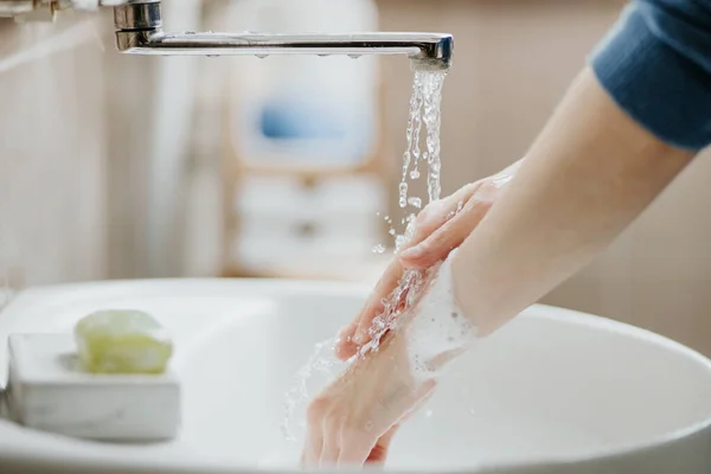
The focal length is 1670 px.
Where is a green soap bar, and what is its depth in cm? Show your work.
Position in the image: (122, 343)
Edges: (75, 337), (172, 348)
Size in pixels = sqrt((172 - 75)**2 + (348 - 337)**2) = 98 px
Physical size ~ 6.5 cm
Distance = focal length * physical size / size in pixels = 1670 * 6.5 / 98 = 110.8 cm
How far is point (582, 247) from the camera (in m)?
1.099
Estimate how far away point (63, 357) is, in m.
1.149
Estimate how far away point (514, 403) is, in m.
1.445
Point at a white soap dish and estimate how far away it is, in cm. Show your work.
Position in the image: (87, 395)
Edges: (10, 372), (179, 422)
Size in pixels = sqrt((179 - 10)**2 + (422 - 372)**2) = 176 px
Physical size ~ 11.6 cm
Distance = focal length * physical size / size in pixels = 1670 * 11.6 / 176 = 110.1 cm
